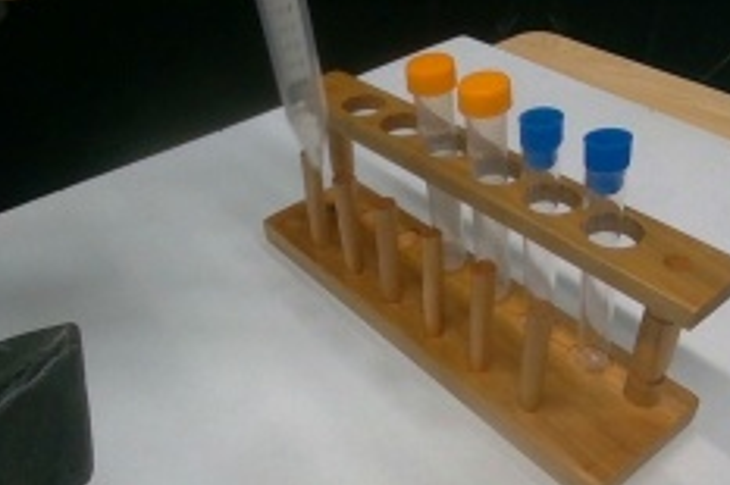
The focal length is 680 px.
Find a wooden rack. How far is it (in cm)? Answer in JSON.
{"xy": [587, 420], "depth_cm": 27.8}
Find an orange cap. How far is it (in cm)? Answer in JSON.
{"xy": [487, 86], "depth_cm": 26.3}
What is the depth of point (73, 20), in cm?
106.1
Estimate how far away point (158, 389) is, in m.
0.333
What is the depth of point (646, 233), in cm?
25.2
